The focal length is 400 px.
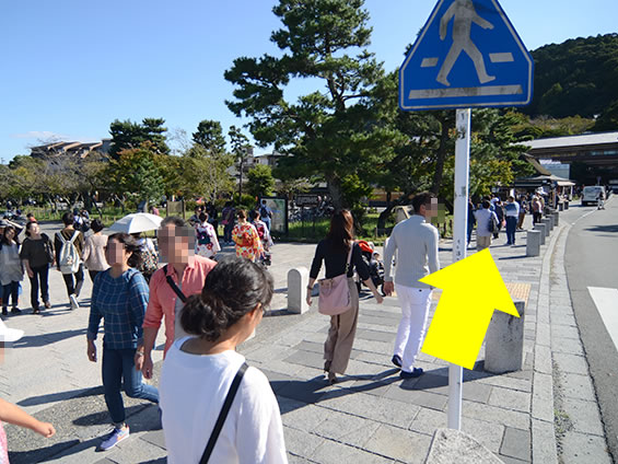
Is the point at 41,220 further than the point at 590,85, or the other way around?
the point at 590,85

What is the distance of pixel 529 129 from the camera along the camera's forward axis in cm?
6521

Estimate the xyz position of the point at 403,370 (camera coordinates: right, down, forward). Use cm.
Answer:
(98, 145, 420)

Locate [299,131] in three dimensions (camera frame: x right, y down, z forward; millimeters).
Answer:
(-392, -4023, 16211)

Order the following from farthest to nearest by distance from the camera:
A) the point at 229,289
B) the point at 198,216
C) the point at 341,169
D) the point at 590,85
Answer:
the point at 590,85 → the point at 341,169 → the point at 198,216 → the point at 229,289

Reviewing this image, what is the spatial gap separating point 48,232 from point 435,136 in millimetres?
19450

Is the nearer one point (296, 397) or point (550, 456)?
point (550, 456)

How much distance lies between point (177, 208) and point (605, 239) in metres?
20.1

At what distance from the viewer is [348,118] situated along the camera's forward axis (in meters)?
15.5

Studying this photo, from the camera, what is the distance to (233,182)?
28.6 meters

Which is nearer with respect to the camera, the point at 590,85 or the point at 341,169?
the point at 341,169

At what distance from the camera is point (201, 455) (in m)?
1.26

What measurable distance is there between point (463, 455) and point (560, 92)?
92811 millimetres

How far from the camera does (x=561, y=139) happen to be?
64328 mm

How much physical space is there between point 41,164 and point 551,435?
110ft

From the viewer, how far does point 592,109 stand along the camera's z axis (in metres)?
73.8

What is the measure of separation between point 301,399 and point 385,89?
13.5 m

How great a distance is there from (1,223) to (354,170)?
439 inches

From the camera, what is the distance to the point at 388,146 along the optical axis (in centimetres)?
1619

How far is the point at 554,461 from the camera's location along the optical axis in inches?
111

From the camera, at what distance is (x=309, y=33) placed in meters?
15.2

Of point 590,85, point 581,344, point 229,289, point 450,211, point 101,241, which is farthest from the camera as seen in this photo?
point 590,85

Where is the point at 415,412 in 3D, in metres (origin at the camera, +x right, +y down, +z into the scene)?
(0.93, 1.58, 3.54)
